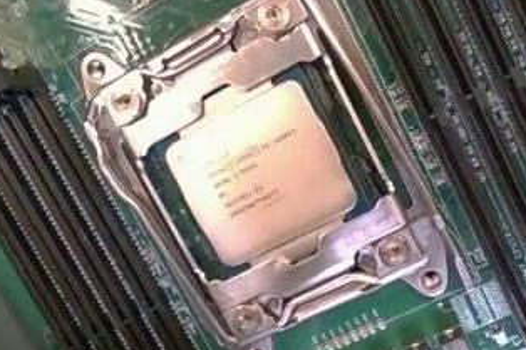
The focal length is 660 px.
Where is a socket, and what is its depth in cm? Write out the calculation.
Location: (263, 183)
Opposite edges: (143, 225), (387, 103)
Size in pixels = √((387 - 143)² + (225 - 103)²) = 273 px
Physical size ≈ 7.6 cm
Distance = focal length × physical size / size in pixels = 660 × 7.6 / 273 = 18.4 cm
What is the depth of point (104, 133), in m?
0.186
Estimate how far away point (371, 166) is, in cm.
17.6
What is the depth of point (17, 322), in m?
0.209
